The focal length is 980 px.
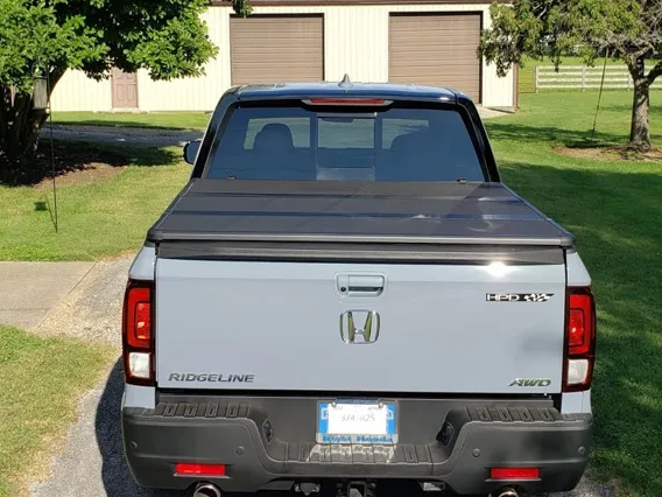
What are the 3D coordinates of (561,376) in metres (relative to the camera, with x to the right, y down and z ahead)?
(0.90, 0.50, 3.81)

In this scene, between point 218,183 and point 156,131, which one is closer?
point 218,183

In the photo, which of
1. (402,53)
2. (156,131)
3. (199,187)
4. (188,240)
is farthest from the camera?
(402,53)

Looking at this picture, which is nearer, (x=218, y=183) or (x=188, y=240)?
(x=188, y=240)

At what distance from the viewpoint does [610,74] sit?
48.6m

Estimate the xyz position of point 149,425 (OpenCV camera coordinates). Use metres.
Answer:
(-0.70, 0.68, 3.81)

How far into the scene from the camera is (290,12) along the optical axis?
32.6m

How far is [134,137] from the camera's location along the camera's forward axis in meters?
23.6

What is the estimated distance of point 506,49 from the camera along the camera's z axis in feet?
70.5

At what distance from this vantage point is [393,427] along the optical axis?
3859 millimetres

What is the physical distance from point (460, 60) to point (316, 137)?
27.9m

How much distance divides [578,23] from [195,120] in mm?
13691

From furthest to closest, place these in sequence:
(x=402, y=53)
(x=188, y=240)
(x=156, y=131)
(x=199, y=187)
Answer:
(x=402, y=53) > (x=156, y=131) > (x=199, y=187) > (x=188, y=240)

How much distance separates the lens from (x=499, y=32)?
21.3 meters

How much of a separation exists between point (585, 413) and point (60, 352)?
4324mm

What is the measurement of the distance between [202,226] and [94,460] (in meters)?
2.00

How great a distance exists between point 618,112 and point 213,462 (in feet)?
103

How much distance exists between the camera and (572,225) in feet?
39.5

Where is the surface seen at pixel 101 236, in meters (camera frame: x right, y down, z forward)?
(-2.59, -0.14, 11.24)

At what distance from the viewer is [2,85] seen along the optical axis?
48.6 ft

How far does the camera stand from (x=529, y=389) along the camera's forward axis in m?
3.81

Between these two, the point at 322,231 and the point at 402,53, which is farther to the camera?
the point at 402,53

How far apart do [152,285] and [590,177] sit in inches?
551
